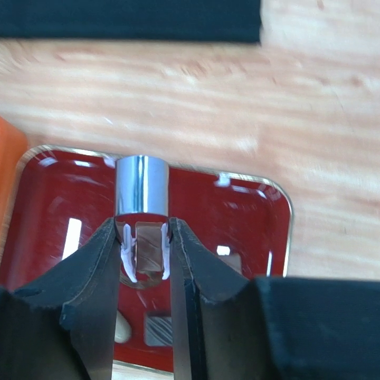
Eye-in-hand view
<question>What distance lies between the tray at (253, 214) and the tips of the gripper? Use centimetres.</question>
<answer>17.6 centimetres.</answer>
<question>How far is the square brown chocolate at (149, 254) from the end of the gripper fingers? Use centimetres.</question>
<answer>2.0 centimetres.</answer>
